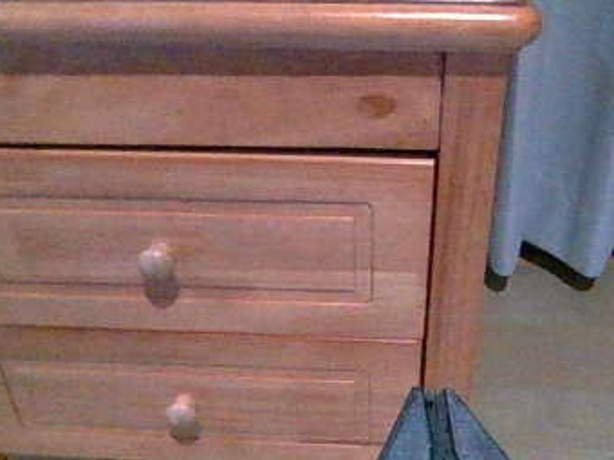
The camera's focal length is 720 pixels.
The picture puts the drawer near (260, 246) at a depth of 18.9 inches.
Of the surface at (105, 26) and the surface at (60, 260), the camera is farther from the surface at (60, 260).
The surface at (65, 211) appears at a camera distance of 19.4 inches.
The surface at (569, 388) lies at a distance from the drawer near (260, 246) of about 20.1 inches.
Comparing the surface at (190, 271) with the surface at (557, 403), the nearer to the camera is the surface at (190, 271).
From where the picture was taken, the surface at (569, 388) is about 32.2 inches away.
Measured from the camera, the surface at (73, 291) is 20.7 inches away.
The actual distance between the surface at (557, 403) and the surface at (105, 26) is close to 25.1 inches.
